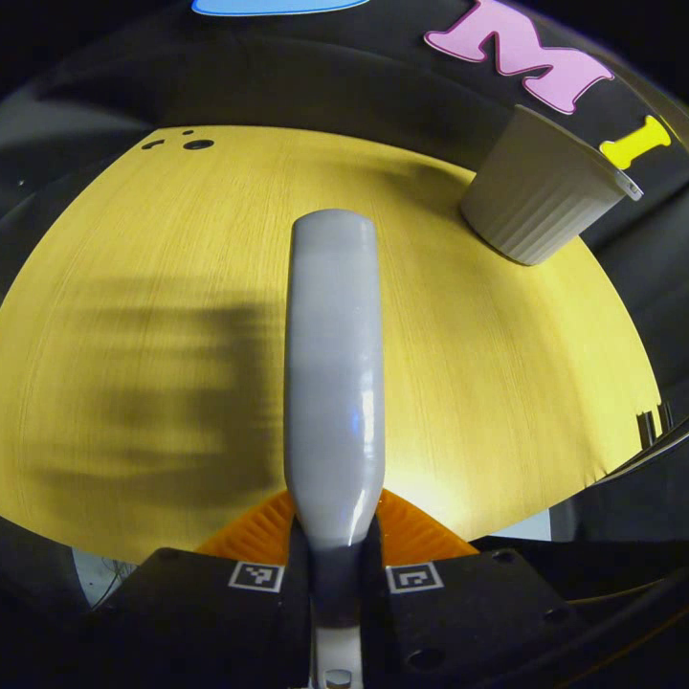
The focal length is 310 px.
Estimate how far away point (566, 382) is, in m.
0.219
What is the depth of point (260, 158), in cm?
25.4
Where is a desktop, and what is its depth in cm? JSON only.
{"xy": [128, 287], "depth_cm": 16.0}
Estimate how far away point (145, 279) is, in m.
0.165
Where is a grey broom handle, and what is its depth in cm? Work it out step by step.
Pixel: (334, 373)
Edges: (285, 449), (384, 449)
Size in pixels = 384 - 285 = 99 px
Real size ~ 3.3 cm
Depth = focal length * real size / size in pixels = 310 * 3.3 / 99 = 10.3 cm
